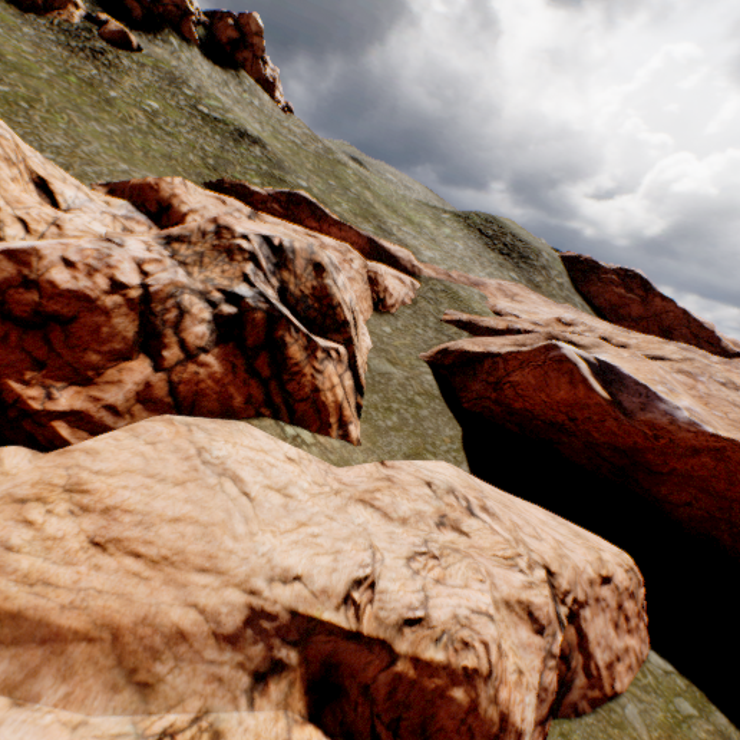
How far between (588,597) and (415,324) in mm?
20735

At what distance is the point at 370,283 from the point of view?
31540mm

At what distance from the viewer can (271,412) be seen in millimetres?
15910

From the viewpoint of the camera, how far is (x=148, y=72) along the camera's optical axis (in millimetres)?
45596

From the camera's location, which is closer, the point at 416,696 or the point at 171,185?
the point at 416,696

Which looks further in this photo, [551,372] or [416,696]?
[551,372]

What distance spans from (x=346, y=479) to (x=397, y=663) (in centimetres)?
594

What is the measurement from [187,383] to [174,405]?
30.1 inches

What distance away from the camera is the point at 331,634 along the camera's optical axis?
904 cm

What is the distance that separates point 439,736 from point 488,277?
1895 inches

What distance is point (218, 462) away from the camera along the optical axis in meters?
11.8

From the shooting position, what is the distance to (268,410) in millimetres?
15815

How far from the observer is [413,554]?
1149 cm

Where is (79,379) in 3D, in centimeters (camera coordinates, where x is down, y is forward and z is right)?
(27, 1239, -808)

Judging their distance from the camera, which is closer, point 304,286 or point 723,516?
point 304,286

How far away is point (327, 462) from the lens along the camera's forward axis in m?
16.2

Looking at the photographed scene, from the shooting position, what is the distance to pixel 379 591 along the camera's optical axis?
9959 millimetres

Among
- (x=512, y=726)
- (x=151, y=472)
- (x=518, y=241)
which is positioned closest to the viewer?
(x=512, y=726)

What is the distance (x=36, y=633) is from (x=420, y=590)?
758 cm

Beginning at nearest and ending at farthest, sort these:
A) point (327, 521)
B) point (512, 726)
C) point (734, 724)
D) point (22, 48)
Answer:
point (512, 726)
point (327, 521)
point (734, 724)
point (22, 48)

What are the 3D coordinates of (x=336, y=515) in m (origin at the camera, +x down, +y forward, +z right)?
(3.98, 12.25, -0.93)

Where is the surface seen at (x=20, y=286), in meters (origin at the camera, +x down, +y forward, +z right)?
(-2.17, 11.69, -9.11)

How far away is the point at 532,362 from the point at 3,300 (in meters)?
21.4
